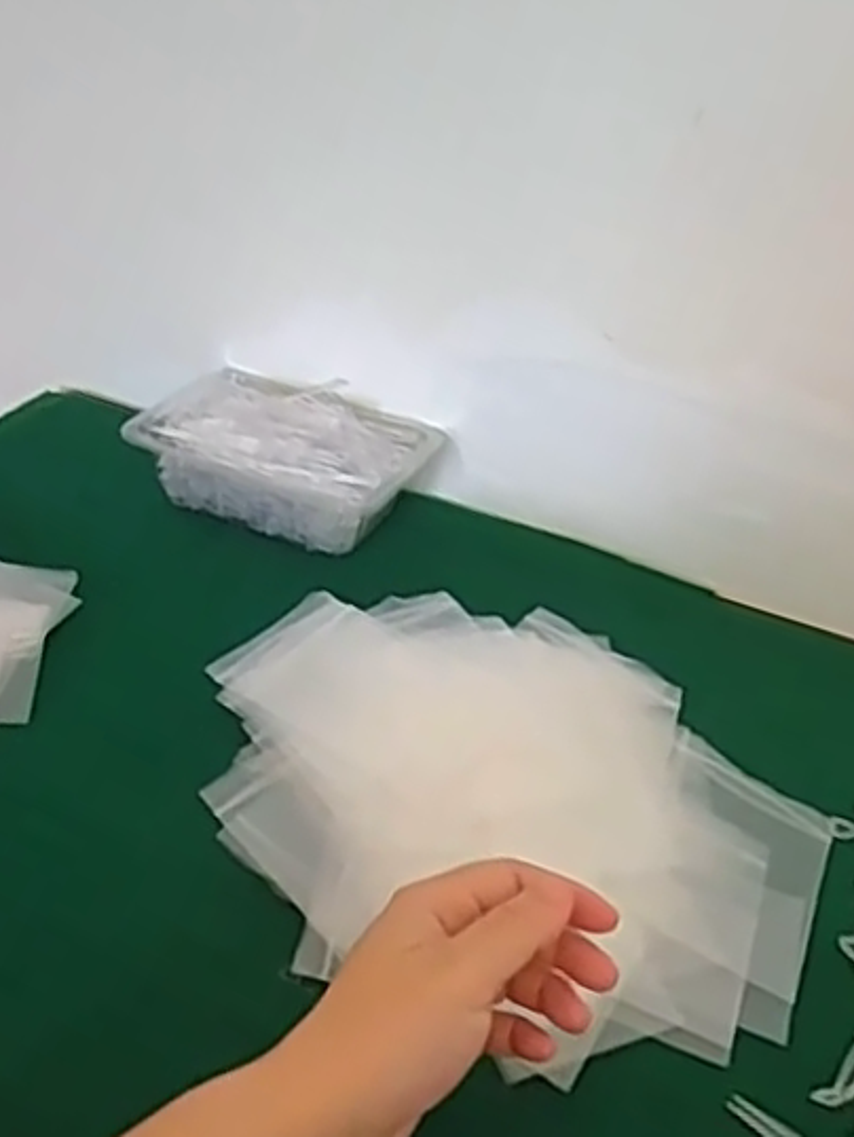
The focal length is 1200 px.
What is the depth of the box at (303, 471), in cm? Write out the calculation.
Endpoints: (138, 412), (395, 500)
True size ≈ 17.8 cm
Size in the image = sqrt((395 - 138)^2 + (500 - 412)^2) = 272 px
Depth = focal length * true size / size in the image = 1200 * 17.8 / 272 = 78.5 cm
